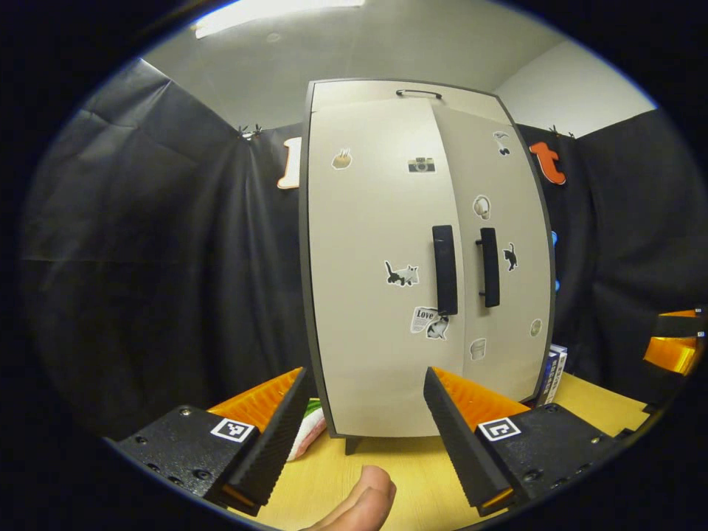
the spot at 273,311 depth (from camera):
841 millimeters.
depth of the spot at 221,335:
696 millimeters.
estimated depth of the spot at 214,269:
716 millimeters.
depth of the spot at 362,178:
318 millimeters.
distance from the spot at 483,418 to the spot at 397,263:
238 millimeters.
